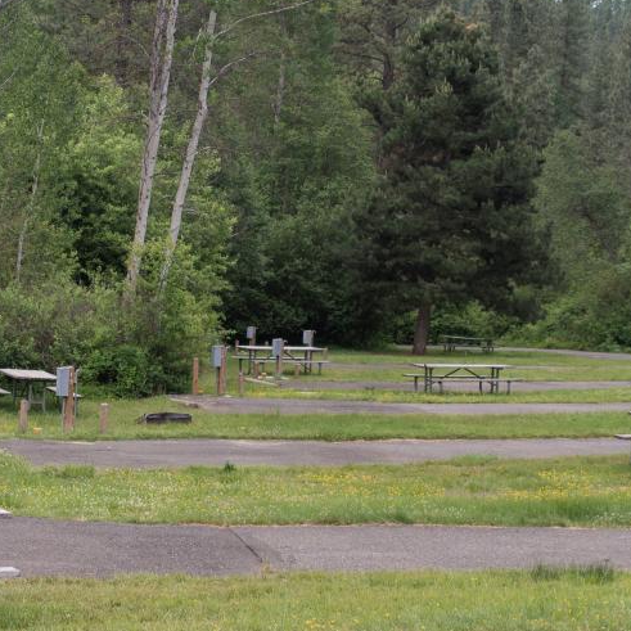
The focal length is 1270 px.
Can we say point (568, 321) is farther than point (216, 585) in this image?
Yes

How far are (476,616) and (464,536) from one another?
4327mm

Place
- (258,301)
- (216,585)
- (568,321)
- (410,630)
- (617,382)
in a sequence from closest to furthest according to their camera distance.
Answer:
(410,630) → (216,585) → (617,382) → (258,301) → (568,321)

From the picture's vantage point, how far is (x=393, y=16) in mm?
56719

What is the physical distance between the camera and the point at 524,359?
47.2 meters

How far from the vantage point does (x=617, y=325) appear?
59.6m

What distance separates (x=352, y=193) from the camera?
165 feet

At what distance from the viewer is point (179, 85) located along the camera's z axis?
44.8m

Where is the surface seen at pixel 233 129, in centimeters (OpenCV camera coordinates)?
(-323, -732, 4978)

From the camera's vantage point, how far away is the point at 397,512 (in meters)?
14.0

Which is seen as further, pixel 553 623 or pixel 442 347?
pixel 442 347

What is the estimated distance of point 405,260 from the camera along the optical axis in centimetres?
4675

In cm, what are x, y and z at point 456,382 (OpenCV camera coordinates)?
(389, 183, 3511)

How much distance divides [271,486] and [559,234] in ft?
179

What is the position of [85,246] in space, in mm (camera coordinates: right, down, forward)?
(-6936, -2096, 38396)

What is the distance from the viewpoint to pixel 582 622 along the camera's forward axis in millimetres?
8609

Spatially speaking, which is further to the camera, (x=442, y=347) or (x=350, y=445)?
(x=442, y=347)

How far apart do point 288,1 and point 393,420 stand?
1942 cm

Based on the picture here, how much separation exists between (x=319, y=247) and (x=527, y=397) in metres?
20.4

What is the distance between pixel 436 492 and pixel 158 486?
345cm

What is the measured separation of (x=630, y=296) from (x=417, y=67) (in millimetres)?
18685

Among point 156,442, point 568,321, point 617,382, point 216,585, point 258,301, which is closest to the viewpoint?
point 216,585

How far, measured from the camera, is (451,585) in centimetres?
1032
